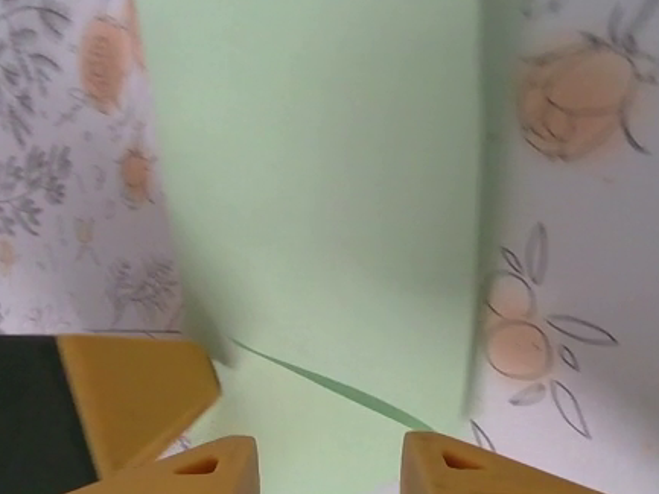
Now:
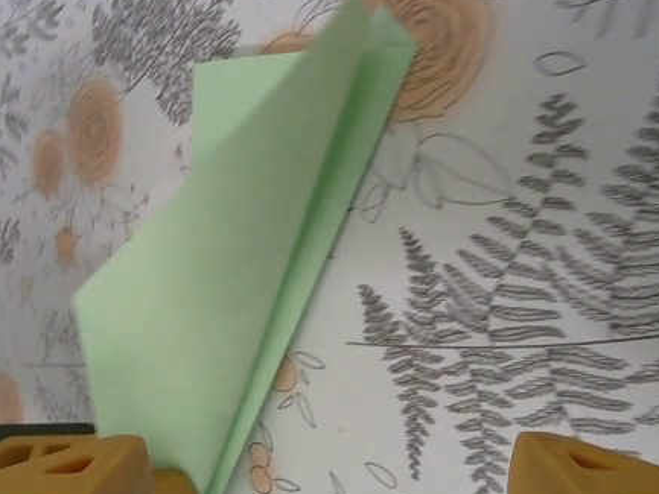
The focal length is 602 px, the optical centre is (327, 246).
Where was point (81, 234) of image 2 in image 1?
[155, 156]
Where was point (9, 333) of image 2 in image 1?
[67, 291]
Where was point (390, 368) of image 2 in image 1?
out of view
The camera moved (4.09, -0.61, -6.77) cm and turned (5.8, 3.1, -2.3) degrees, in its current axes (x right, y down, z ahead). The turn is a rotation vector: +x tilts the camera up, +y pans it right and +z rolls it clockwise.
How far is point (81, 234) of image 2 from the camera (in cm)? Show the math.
Match in image 1: (155, 156)
Lens distortion: small
With the camera's turn undone = (155, 156) rotated by (-5.8, -3.1, 2.3) degrees = (124, 209)
Disparity in x = 124 − 81 = 43 px
Pixels from centre = 124 − 327 = -203 px
Depth = (focal length × move right − pixels from centre × move ahead) ÷ disparity = (602 × 4.09 − (-203) × (-6.77)) ÷ 43 = (2462.18 − 1374.31) ÷ 43 = 1087.87 ÷ 43 = 25.3 cm
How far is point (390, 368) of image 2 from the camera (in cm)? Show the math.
Match in image 1: out of view, so can't triangulate
Depth ≈ 15.0 cm
